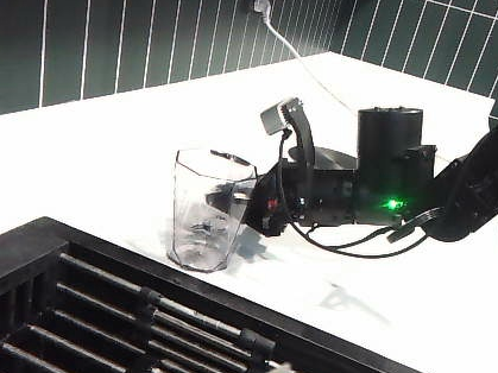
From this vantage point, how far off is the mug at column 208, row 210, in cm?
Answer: 48.6 cm
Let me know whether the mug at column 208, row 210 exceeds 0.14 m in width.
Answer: no
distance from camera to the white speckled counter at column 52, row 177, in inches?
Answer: 24.8 in
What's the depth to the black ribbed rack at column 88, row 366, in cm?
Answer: 47.3 cm
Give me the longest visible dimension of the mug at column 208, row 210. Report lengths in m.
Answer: 0.116 m
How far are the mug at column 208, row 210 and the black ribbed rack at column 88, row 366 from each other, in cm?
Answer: 17.2 cm
